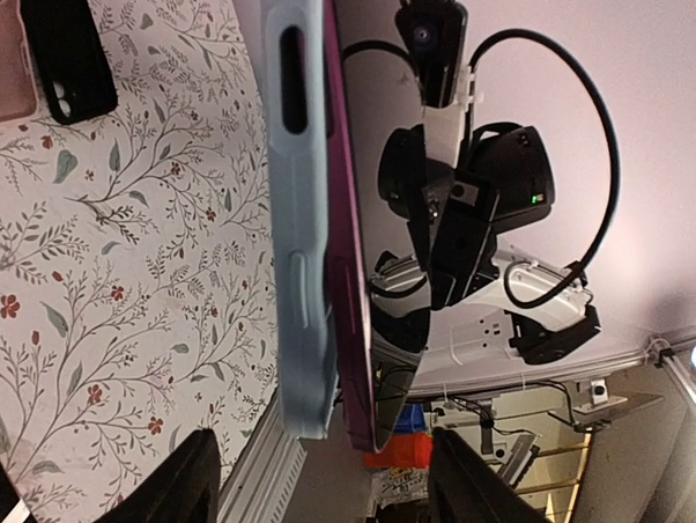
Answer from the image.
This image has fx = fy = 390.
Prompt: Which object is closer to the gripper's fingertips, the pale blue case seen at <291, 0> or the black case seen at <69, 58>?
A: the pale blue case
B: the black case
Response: A

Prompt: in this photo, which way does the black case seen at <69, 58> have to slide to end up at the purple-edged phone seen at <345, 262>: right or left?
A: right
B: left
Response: A

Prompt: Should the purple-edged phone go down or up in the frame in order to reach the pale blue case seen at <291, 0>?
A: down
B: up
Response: B

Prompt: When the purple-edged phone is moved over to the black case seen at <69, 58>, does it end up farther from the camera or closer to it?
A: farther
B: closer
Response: A

